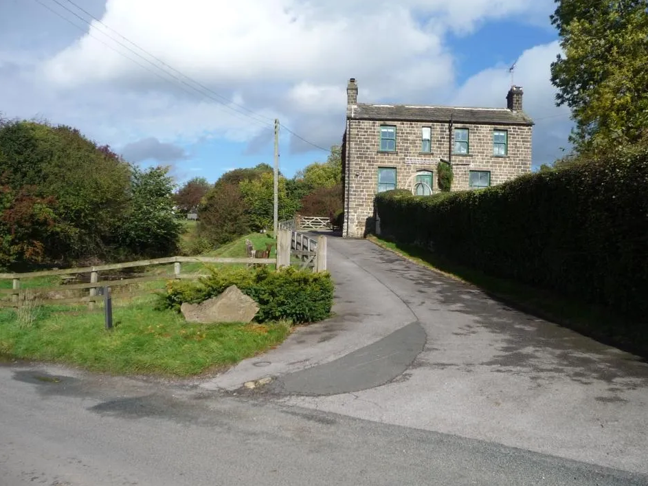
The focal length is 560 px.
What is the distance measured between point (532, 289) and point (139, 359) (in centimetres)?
994

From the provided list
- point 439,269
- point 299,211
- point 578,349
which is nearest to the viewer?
point 578,349

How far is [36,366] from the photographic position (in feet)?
30.8

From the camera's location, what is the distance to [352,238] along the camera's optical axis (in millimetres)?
38501

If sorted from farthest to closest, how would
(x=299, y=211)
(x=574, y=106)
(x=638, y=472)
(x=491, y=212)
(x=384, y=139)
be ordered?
(x=299, y=211) → (x=384, y=139) → (x=574, y=106) → (x=491, y=212) → (x=638, y=472)

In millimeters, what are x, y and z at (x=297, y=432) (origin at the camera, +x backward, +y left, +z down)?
(-5964, 284, 2009)

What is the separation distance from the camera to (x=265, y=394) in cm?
740

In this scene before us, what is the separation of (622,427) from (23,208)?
102 ft

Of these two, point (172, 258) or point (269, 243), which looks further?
point (269, 243)

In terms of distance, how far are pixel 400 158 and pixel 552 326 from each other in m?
28.0

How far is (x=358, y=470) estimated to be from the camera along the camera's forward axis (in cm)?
492

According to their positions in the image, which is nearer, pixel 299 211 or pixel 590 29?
pixel 590 29

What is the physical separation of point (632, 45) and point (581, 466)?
18998 mm

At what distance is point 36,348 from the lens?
401 inches

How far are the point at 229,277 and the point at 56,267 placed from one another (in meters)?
26.4

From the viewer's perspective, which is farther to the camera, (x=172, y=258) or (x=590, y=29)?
(x=590, y=29)

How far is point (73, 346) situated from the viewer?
981 cm

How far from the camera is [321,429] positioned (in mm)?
6045

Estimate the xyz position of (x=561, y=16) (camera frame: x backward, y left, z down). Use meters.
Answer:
(-25.35, -10.63, -10.16)

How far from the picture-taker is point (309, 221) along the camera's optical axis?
188ft

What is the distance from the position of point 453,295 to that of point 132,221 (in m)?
27.2

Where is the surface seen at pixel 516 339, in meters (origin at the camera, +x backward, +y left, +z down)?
(-10.12, -3.47, 1.73)

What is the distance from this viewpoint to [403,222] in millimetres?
29644
